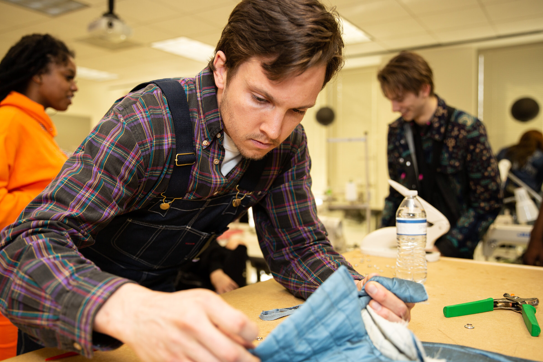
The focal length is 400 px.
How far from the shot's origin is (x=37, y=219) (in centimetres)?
67

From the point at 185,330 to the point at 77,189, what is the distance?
36cm

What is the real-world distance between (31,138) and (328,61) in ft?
4.44

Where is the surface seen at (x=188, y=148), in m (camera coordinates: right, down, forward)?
(-0.19, -0.08, 0.93)

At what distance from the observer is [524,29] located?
16.8 feet

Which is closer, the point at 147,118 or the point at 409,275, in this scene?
the point at 147,118

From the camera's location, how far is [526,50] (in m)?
5.66

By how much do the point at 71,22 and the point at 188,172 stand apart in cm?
486

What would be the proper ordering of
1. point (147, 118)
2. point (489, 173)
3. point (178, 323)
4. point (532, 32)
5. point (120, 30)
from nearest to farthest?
point (178, 323), point (147, 118), point (489, 173), point (120, 30), point (532, 32)

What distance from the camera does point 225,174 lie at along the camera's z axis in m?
1.06

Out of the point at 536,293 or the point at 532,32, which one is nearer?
the point at 536,293

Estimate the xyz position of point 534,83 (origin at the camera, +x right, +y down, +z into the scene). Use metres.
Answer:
(3.71, -1.38, 5.59)

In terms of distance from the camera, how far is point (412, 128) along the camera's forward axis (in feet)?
7.74

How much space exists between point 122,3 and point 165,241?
4000mm

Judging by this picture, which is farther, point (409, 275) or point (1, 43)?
point (1, 43)

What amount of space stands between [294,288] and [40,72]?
5.40 ft

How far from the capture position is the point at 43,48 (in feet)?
6.35

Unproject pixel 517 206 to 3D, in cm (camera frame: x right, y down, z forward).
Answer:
(191, 20, 307)

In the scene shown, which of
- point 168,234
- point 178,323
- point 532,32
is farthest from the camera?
point 532,32

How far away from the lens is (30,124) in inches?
67.0

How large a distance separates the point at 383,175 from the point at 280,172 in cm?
569

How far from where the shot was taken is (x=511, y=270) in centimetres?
140

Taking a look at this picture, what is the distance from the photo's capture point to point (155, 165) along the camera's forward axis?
0.87m
